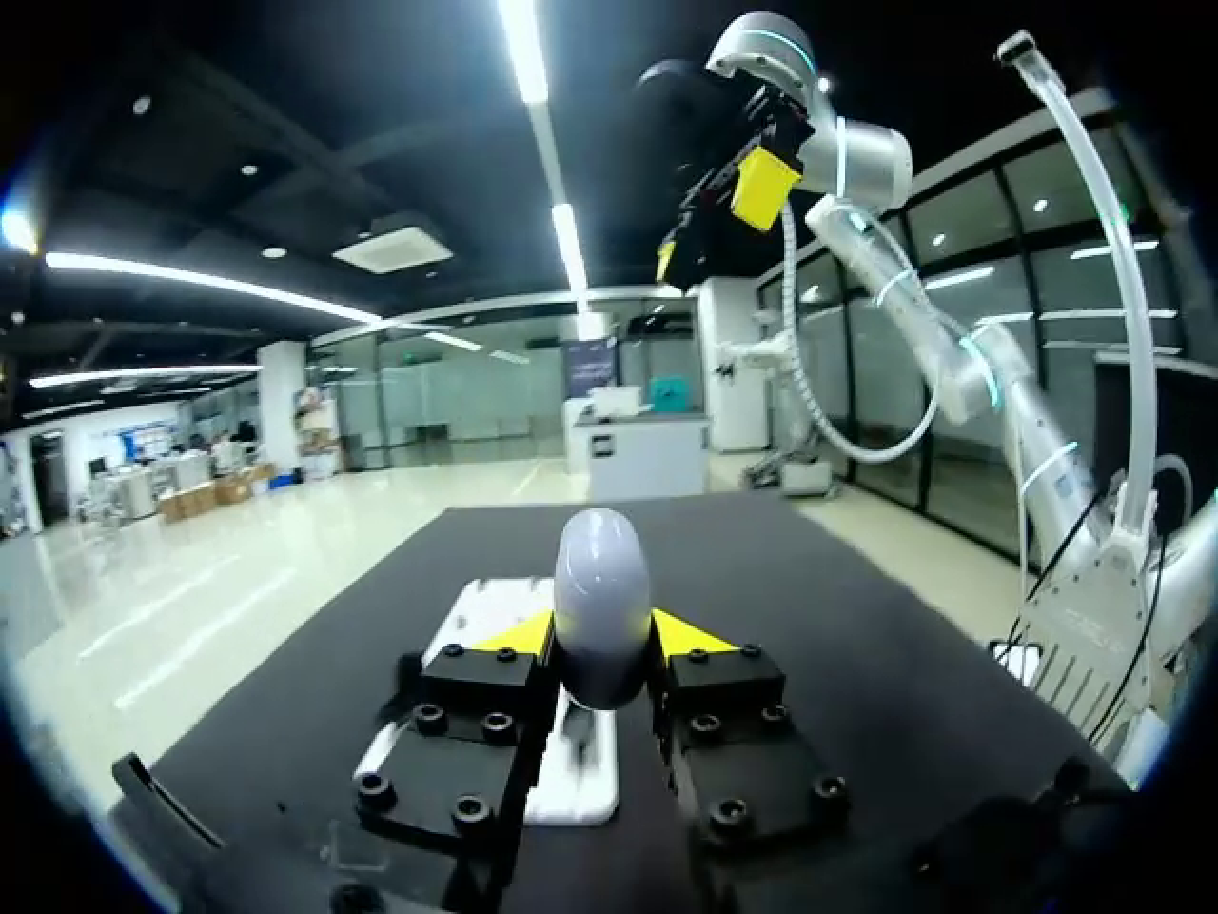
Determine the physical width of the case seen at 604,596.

approx. 2.6 centimetres

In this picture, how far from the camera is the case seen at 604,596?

approx. 9.9 centimetres

